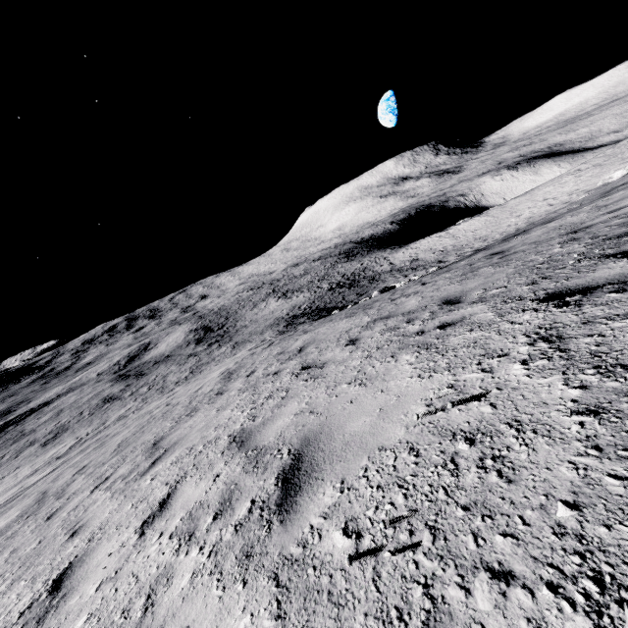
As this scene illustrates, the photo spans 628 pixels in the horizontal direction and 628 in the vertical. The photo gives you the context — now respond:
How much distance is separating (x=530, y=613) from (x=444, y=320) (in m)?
3.80

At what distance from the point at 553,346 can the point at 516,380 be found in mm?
457

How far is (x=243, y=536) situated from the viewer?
85.2 inches

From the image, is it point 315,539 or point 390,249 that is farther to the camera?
point 390,249

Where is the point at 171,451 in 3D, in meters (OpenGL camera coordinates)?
(-2.54, -2.45, -5.58)

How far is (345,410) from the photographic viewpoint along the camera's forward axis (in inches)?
128

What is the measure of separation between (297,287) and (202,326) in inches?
930

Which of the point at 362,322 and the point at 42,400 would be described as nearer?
the point at 362,322

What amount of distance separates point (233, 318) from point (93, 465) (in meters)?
60.5

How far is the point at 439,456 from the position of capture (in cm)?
185

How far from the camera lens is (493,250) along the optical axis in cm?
945

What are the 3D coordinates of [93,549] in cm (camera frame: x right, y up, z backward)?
(-242, -259, -344)

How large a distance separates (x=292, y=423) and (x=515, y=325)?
2581 mm

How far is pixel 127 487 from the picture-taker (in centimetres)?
504

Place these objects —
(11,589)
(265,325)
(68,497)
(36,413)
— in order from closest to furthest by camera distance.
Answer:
(11,589) → (68,497) → (265,325) → (36,413)

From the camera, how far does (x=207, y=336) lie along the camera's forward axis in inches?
2415

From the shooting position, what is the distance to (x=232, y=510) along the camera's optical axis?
2602mm

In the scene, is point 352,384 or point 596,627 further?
point 352,384

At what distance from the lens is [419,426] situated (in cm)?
226

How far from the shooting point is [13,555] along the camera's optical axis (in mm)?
5059

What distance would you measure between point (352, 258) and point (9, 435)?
231 ft

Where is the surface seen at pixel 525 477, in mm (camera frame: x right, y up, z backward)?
(958, -740, -1422)

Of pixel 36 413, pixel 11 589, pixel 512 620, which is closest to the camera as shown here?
pixel 512 620
